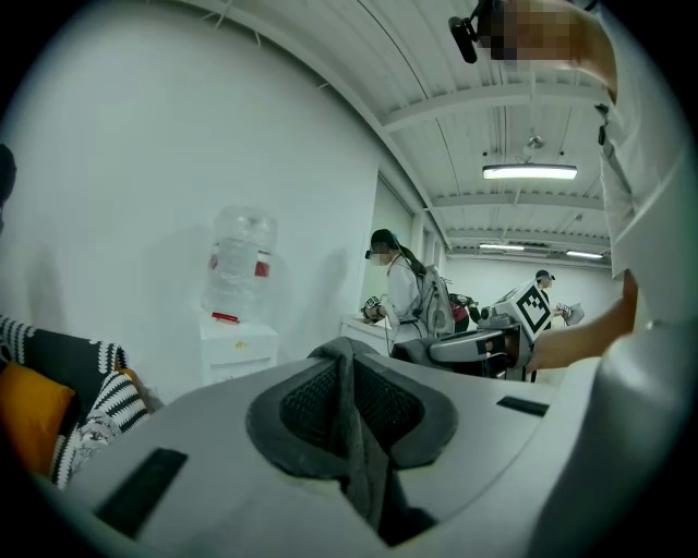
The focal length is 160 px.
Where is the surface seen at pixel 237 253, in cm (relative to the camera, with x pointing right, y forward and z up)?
(-42.1, 56.0, 8.4)

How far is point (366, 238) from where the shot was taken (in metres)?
1.65

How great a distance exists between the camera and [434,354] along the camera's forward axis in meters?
0.20

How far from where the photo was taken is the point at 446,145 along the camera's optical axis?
1.62 m

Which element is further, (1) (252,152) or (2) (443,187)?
(2) (443,187)

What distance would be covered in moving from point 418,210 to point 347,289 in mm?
2433

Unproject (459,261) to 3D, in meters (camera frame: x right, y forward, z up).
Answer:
(3.322, 4.330, 0.422)

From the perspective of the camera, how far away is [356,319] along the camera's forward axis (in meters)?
1.35

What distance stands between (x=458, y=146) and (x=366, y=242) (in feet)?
6.00

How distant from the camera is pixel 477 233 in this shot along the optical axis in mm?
3549

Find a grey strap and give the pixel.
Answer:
(362, 463)

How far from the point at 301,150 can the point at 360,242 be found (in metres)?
0.93

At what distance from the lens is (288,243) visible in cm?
102.1

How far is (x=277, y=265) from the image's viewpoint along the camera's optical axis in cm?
97.1

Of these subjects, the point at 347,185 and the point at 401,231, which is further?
the point at 401,231

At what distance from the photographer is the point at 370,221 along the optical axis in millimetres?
1684

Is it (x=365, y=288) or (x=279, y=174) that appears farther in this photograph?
(x=365, y=288)

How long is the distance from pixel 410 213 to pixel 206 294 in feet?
10.64
